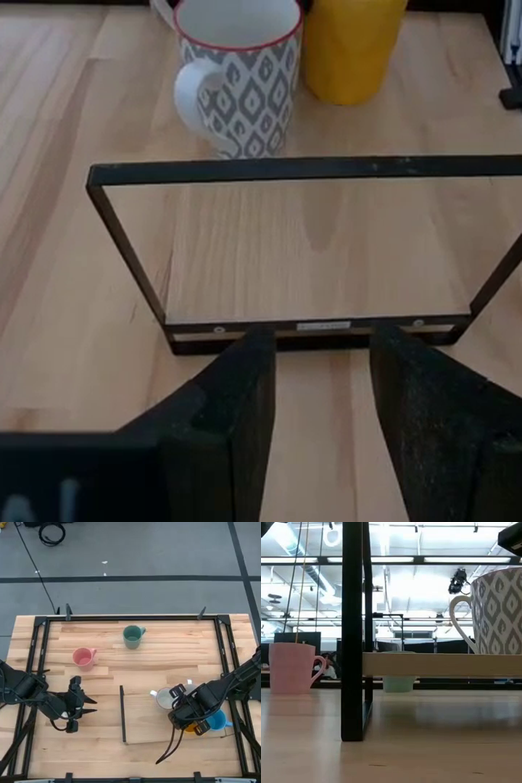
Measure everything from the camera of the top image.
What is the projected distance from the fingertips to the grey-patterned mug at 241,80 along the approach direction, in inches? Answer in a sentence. The approach depth from the fingertips to the grey-patterned mug at 241,80 is about 8.9in.
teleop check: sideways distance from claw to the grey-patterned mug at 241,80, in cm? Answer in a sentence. The sideways correction needed to align the end effector with the grey-patterned mug at 241,80 is 4.1cm to the left.
